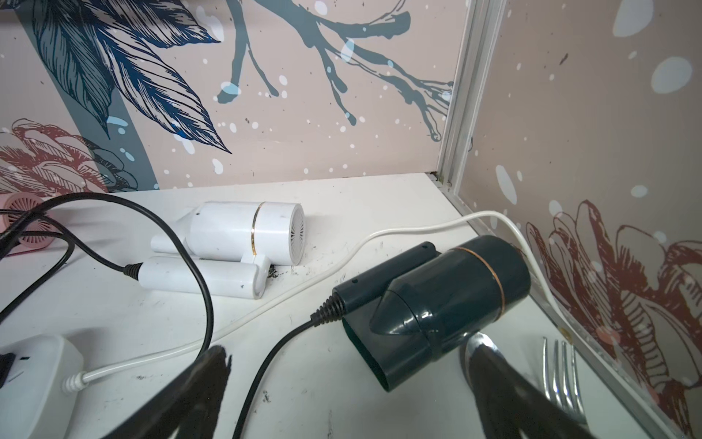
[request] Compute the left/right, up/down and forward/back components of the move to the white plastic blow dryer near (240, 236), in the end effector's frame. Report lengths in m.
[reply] 0.116 m left, then 0.045 m down, then 0.159 m forward
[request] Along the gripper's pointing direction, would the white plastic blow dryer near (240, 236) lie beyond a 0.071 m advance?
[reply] Yep
